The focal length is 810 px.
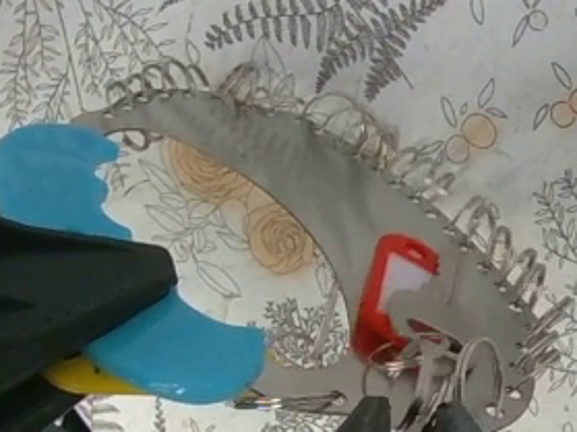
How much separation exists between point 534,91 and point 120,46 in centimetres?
15.4

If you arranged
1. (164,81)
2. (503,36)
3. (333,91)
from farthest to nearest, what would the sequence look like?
1. (164,81)
2. (333,91)
3. (503,36)

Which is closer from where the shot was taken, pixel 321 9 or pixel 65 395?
pixel 65 395

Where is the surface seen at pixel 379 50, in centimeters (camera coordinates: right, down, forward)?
(3.3, -5.7, 29.1)

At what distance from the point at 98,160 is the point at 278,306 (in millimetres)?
104

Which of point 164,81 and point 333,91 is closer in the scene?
point 333,91

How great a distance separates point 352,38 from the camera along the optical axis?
0.29 m

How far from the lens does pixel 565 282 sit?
0.894 feet

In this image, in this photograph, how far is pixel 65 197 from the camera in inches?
8.21

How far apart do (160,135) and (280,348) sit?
9.0 cm

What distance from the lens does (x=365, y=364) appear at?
17.8cm

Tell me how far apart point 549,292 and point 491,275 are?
0.08 m

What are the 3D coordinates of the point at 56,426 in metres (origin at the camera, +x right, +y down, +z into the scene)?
(-0.094, 0.087, 0.339)

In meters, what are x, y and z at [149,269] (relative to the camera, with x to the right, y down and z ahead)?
(-0.029, 0.012, 0.179)

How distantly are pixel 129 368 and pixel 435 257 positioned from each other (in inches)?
3.35

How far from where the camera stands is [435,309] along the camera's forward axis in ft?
0.63

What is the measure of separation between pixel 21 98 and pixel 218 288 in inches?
4.19

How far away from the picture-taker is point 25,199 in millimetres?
206

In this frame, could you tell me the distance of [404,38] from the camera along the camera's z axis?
28.8 centimetres

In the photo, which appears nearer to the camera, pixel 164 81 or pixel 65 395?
pixel 65 395

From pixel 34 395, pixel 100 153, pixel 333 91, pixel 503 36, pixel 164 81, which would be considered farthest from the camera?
pixel 164 81

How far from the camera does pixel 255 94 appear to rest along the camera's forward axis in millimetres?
307

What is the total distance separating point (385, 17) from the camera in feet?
0.95
